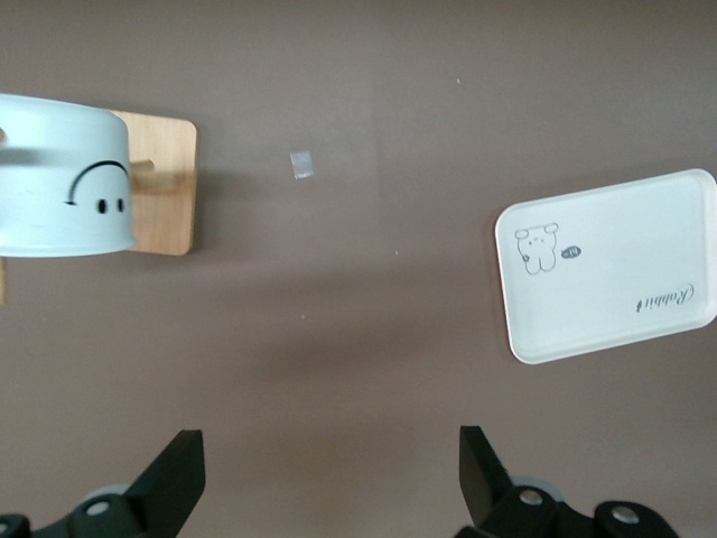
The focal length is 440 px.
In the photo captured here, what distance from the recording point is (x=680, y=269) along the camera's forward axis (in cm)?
58.9

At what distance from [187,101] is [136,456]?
18.06 inches

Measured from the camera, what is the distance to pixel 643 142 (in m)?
0.558

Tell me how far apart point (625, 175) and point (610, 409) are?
0.327 m

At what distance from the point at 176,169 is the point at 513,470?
1.981ft

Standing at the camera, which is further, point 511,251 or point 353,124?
point 511,251

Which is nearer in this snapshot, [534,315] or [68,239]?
[68,239]

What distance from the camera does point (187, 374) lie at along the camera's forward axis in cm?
55.8

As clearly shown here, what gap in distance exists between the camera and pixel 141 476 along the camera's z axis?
0.387 feet

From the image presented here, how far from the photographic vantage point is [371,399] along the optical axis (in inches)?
22.97

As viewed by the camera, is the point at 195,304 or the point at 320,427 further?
the point at 320,427

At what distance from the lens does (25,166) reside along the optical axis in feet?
0.716

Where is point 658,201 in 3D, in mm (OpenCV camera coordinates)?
(392, -96, 570)

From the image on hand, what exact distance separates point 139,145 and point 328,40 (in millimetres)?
253

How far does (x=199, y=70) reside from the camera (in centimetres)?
50.3

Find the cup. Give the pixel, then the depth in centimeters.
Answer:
(63, 173), 22.7 centimeters

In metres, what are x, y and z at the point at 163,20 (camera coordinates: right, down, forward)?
(-0.228, -0.289, 0.491)

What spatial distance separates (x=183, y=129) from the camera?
50.3cm
